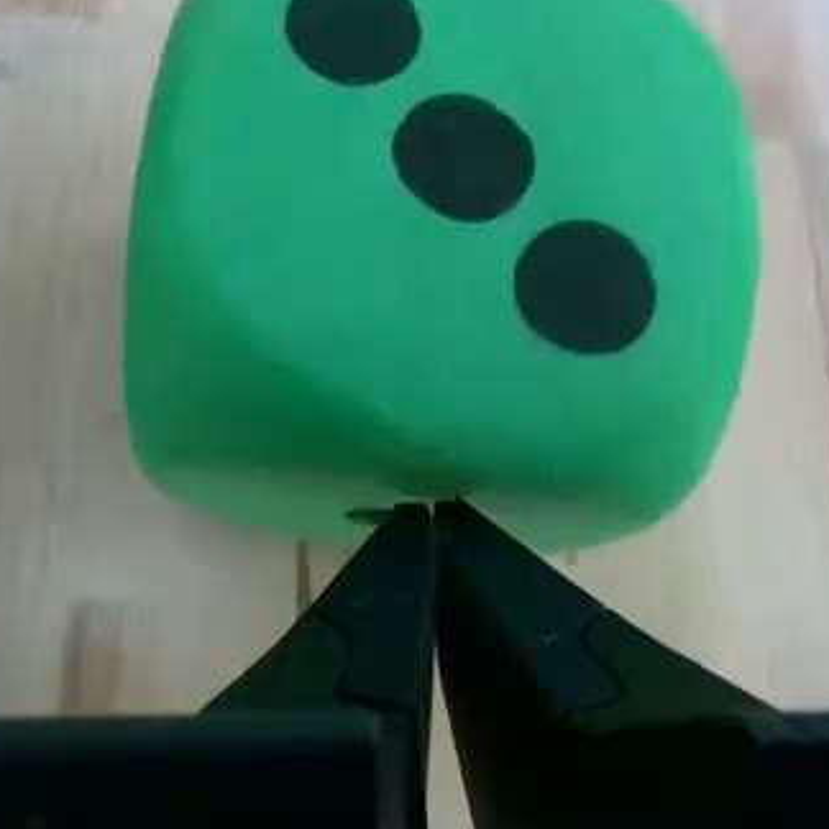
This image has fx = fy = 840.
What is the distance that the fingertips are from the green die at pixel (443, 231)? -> The distance from the fingertips to the green die at pixel (443, 231) is 41 millimetres.
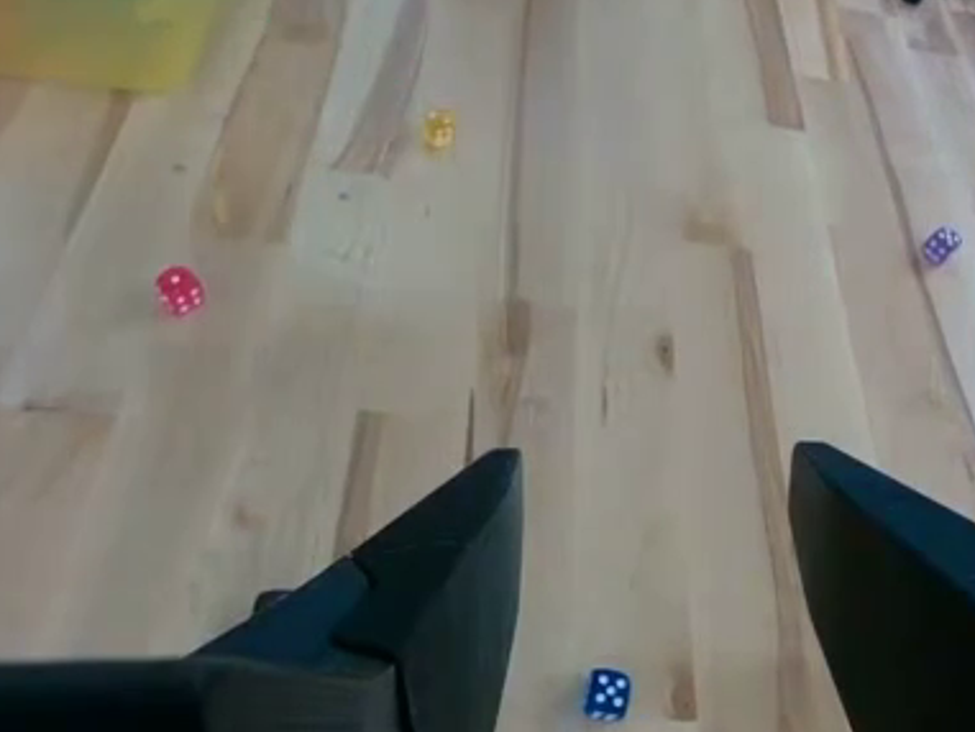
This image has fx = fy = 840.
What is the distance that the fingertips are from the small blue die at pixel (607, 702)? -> The distance from the fingertips to the small blue die at pixel (607, 702) is 192 millimetres.
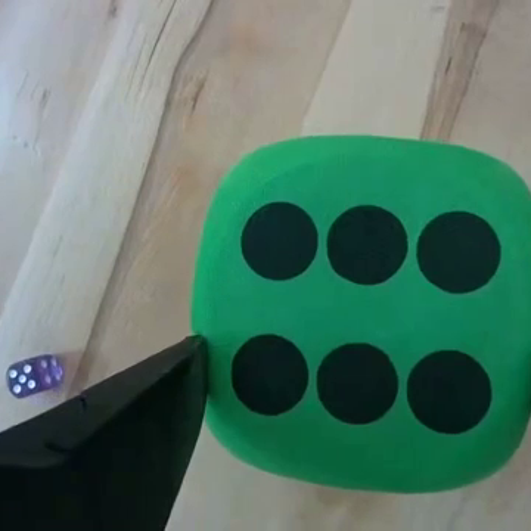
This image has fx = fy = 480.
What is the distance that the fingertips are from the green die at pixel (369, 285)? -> The distance from the fingertips to the green die at pixel (369, 285) is 18 millimetres.
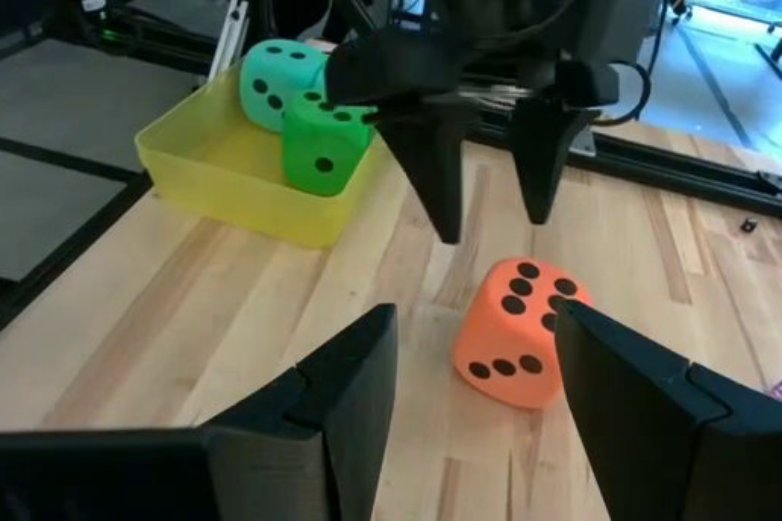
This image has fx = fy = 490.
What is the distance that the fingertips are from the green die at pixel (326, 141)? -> The distance from the fingertips to the green die at pixel (326, 141) is 382 millimetres.
